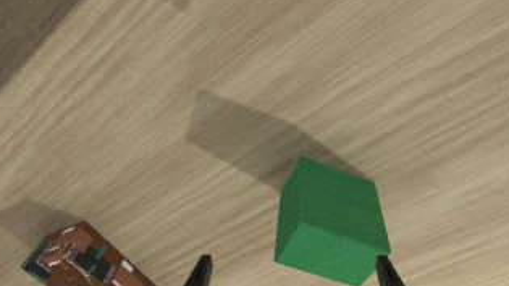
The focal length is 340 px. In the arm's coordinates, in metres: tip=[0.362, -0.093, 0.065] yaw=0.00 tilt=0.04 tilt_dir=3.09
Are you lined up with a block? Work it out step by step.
Block: pixel (330, 223)
Spot straight below the gripper: (299, 137)
Gap right in the image: about 0.016 m
Gap up in the image: about -0.019 m
Image right, in the arm's axes = (cos(yaw), sin(yaw)) = (cos(0.00), sin(0.00)) = (1.000, 0.000)
Image up, in the arm's axes = (-sin(yaw), cos(yaw)) = (0.000, 1.000)
Move = gap right * image right + gap up * image up = 0.016 * (1.000, 0.000) + (-0.019) * (0.000, 1.000) = (0.016, -0.019) m
Goal = tip + move = (0.362, -0.093) + (0.016, -0.019) = (0.378, -0.112) m
Distance to move = sqrt(0.016^2 + (-0.019)^2) = 0.025 m
Lined up (within 0.02 m)? 0.025 >= 0.02, so no
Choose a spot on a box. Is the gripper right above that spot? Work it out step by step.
Box: pixel (91, 275)
Spot straight below the gripper: (299, 137)
Gap right in the image: about -0.137 m
Gap up in the image: about -0.097 m
Image right, in the arm's axes = (cos(yaw), sin(yaw)) = (cos(0.00), sin(0.00)) = (1.000, 0.000)
Image up, in the arm's axes = (-sin(yaw), cos(yaw)) = (0.000, 1.000)
Move = gap right * image right + gap up * image up = -0.137 * (1.000, 0.000) + (-0.097) * (0.000, 1.000) = (-0.137, -0.097) m
Goal = tip + move = (0.362, -0.093) + (-0.137, -0.097) = (0.225, -0.190) m
Distance to move = sqrt((-0.137)^2 + (-0.097)^2) = 0.168 m
Lined up (within 0.02 m)? 0.168 >= 0.02, so no
